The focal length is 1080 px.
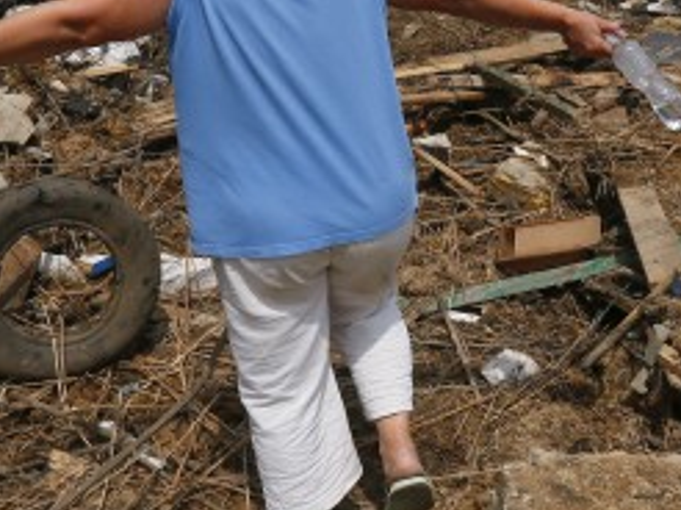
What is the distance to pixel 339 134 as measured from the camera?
8.31ft

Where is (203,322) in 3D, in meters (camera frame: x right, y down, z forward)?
(-0.51, 0.25, 4.24)

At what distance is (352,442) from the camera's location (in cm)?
317

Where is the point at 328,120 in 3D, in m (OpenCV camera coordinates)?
(-0.03, -0.31, 2.51)

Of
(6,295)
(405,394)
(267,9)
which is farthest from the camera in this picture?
(6,295)

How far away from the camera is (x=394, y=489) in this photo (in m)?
2.76

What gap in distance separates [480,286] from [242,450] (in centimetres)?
127

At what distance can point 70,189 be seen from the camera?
398cm

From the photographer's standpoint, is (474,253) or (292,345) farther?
(474,253)

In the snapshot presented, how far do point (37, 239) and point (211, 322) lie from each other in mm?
785

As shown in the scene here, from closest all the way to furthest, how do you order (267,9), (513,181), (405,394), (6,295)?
1. (267,9)
2. (405,394)
3. (6,295)
4. (513,181)

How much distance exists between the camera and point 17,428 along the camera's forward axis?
3697 millimetres

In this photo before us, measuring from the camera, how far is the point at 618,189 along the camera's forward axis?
4709 millimetres

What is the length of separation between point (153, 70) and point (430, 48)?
6.50 ft

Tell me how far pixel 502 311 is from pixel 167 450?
4.58 feet

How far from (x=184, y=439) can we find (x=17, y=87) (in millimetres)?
3902

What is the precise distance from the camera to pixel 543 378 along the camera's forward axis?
3697mm

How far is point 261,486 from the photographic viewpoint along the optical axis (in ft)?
10.4

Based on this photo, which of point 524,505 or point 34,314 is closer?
point 524,505

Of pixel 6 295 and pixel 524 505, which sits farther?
pixel 6 295

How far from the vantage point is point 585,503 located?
2.61 m

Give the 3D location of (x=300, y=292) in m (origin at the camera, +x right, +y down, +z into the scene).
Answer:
(-0.09, 0.09, 2.71)

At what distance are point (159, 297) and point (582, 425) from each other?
168cm
